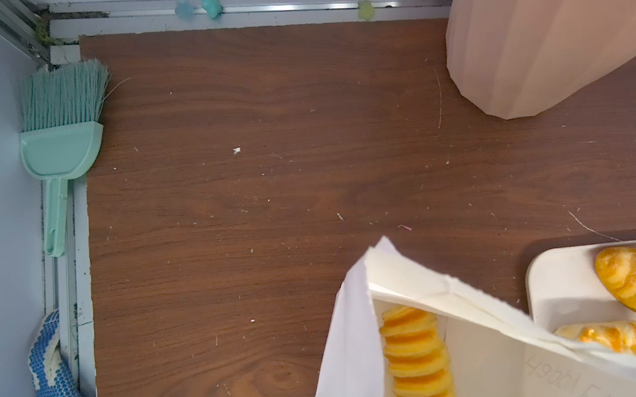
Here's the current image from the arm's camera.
[INFO] pixel 229,360 distance from lens: 321 mm.
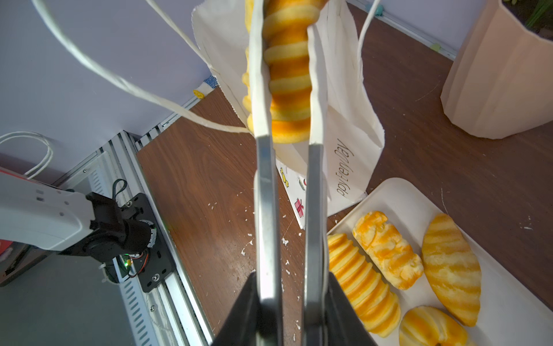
[INFO] pixel 478,129 distance from lens: 365 mm.
